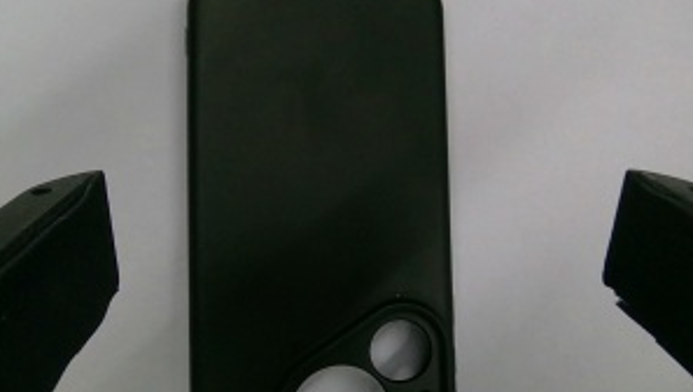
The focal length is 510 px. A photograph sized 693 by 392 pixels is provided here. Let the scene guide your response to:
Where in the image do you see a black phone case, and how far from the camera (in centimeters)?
(320, 213), 14.9 centimeters

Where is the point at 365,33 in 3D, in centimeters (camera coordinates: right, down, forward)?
(0.6, -5.0, 15.4)

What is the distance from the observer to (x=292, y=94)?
149 millimetres

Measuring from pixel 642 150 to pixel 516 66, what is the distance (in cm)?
5.2

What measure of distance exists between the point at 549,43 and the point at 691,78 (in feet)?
0.18

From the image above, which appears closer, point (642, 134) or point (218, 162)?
point (218, 162)

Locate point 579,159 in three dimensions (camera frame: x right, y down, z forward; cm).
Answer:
(7.8, -1.2, 17.2)

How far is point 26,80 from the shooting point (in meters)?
0.15

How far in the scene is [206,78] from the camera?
0.477 feet

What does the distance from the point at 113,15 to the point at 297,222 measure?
8.6cm

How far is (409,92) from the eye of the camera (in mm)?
155

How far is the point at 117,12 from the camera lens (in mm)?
152

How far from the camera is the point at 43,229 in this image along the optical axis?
0.07m

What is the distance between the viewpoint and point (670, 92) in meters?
0.18

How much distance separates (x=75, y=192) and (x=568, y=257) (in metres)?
0.15

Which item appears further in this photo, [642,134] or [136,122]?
[642,134]

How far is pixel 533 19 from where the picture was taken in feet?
0.56

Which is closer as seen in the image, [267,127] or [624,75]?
[267,127]
